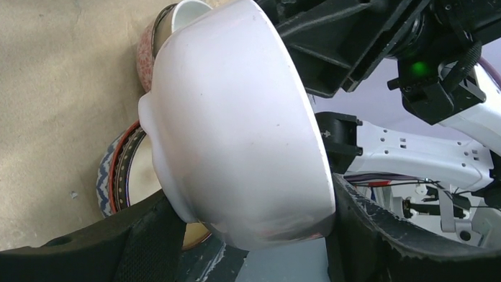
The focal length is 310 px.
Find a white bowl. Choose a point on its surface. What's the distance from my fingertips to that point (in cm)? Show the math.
Where the fingertips would meet: pixel (261, 180), depth ≈ 14.8 cm
White bowl: pixel (227, 117), depth ≈ 9.3 cm
Ahead = object depth - fingertip depth = 9.3 - 14.8 = -5.5 cm
Right of the fingertips ≈ -0.7 cm
Down from the fingertips ≈ -2.8 cm
Distance = √(ahead² + right² + down²) = √((-5.5)² + (-0.7)² + (-2.8)²) = 6.2 cm
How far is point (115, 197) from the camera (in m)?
0.21
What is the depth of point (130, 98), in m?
0.30
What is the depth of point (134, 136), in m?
0.22
